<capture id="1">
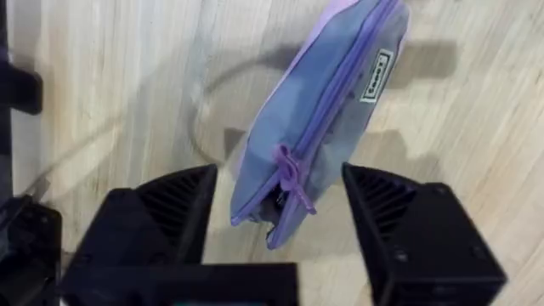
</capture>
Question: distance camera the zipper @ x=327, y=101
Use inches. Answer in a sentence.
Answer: It's roughly 8.1 inches from the lens.

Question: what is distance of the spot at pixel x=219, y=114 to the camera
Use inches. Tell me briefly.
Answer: Looks like 12.6 inches.

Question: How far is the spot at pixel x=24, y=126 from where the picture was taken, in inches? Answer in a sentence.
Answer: It's roughly 14.2 inches from the lens.

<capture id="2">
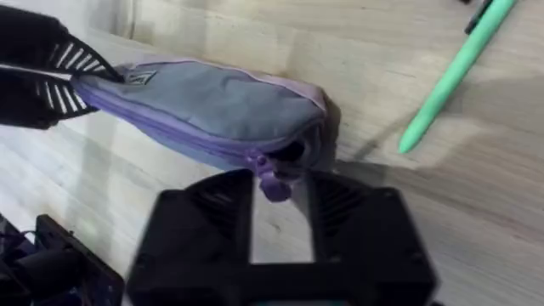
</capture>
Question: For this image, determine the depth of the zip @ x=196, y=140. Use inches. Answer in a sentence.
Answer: It's roughly 7.9 inches from the lens.

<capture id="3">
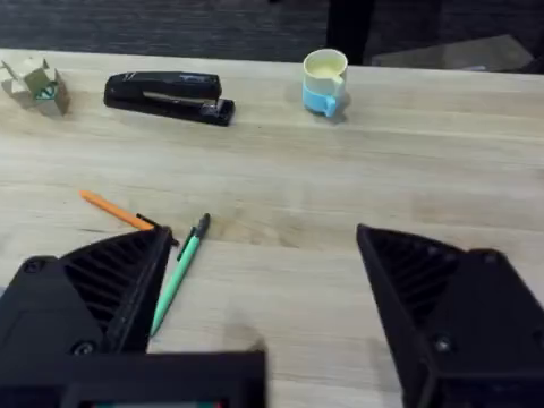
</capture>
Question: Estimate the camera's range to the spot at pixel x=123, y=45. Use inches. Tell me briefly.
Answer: Maybe 84.8 inches.

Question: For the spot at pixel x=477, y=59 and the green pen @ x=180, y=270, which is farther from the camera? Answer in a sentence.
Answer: The more distant is the spot at pixel x=477, y=59.

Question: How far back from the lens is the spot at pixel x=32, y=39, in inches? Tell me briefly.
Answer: Maybe 86.1 inches.

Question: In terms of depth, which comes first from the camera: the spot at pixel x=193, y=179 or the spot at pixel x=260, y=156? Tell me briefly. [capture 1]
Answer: Going with the spot at pixel x=193, y=179.

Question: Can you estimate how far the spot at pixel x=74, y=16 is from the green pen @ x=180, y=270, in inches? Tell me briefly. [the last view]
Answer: 94.7 inches or so.

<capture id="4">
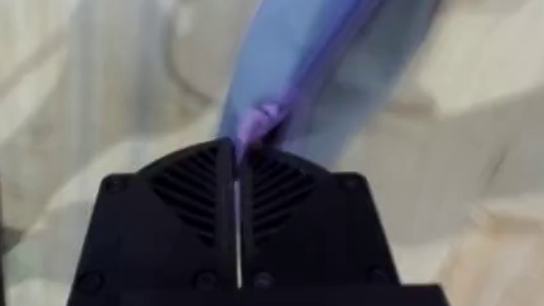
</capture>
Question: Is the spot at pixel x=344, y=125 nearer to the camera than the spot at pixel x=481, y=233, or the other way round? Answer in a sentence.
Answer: I'd say the spot at pixel x=344, y=125.

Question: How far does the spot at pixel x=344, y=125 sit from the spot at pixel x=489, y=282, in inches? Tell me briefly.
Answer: About 6.5 inches apart.

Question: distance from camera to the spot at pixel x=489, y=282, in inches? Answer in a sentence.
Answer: That's 13.7 inches.

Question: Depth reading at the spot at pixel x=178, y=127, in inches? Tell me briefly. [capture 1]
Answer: Depth: 13.0 inches.

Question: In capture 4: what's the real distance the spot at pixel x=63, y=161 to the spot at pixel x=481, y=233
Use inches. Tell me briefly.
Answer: Approximately 12.8 inches.

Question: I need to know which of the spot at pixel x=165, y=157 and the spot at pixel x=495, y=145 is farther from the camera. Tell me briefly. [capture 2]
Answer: the spot at pixel x=165, y=157

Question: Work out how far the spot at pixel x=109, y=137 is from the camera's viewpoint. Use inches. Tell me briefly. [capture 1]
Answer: Roughly 13.7 inches.

